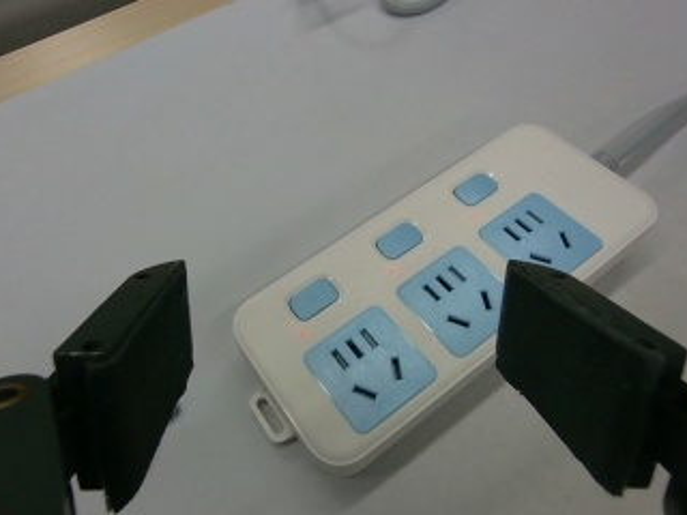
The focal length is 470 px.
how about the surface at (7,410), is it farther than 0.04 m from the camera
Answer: Yes.
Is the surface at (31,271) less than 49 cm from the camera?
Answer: Yes.
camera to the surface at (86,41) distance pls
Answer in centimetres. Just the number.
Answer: 35.4
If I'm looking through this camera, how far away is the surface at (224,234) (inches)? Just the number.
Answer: 9.1
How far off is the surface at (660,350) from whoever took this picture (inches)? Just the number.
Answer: 2.7
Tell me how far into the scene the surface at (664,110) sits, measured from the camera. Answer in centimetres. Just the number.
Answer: 25.0
